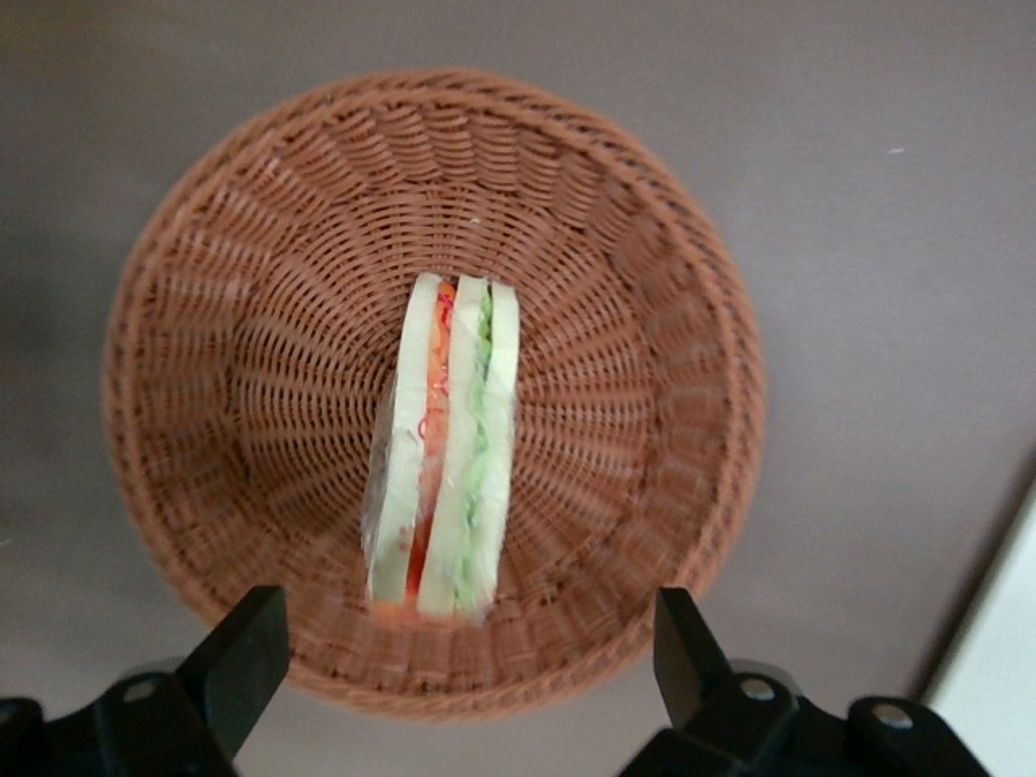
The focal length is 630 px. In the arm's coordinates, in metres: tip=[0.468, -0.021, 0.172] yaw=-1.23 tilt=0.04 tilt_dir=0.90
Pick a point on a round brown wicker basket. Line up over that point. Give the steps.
Round brown wicker basket: pixel (195, 371)
Going straight down, the gripper lands at: (493, 509)
Gap right in the picture ≈ -0.150 m
Gap up in the picture ≈ 0.049 m
Picture right, in the arm's axes = (cos(yaw), sin(yaw)) = (cos(-1.23), sin(-1.23)) = (0.334, -0.942)
Picture up, in the arm's axes = (-sin(yaw), cos(yaw)) = (0.942, 0.334)
Move = gap right * picture right + gap up * picture up = -0.150 * (0.334, -0.942) + 0.049 * (0.942, 0.334) = (-0.004, 0.158) m
New position = tip + move = (0.468, -0.021) + (-0.004, 0.158) = (0.464, 0.137) m
Distance to move = sqrt((-0.004)^2 + 0.158^2) = 0.158 m
Already lined up (within 0.02 m)? 0.158 >= 0.02, so no
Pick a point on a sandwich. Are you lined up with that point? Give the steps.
Sandwich: pixel (444, 470)
Going straight down, the gripper lands at: (493, 509)
Gap right in the picture ≈ -0.019 m
Gap up in the picture ≈ 0.014 m
Picture right, in the arm's axes = (cos(yaw), sin(yaw)) = (cos(-1.23), sin(-1.23)) = (0.334, -0.942)
Picture up, in the arm's axes = (-sin(yaw), cos(yaw)) = (0.942, 0.334)
Move = gap right * picture right + gap up * picture up = -0.019 * (0.334, -0.942) + 0.014 * (0.942, 0.334) = (0.007, 0.023) m
New position = tip + move = (0.468, -0.021) + (0.007, 0.023) = (0.475, 0.002) m
Distance to move = sqrt(0.007^2 + 0.023^2) = 0.024 m
Lined up (within 0.02 m)? 0.024 >= 0.02, so no
